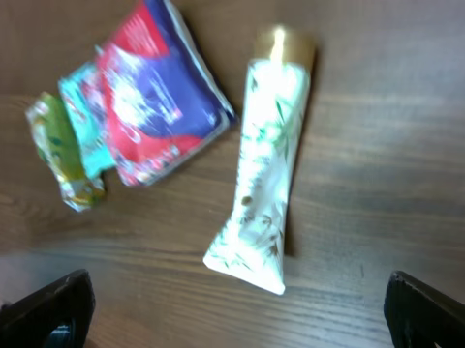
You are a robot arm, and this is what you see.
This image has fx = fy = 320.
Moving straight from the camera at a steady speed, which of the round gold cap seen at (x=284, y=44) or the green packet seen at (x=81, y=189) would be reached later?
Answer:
the green packet
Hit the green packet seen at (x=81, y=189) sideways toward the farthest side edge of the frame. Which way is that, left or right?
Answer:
right
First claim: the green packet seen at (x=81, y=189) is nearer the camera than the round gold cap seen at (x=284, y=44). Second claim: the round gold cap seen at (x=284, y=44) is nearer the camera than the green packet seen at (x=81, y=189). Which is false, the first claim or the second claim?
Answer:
the first claim
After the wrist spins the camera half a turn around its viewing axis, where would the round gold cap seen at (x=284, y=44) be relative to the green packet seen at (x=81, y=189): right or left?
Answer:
left
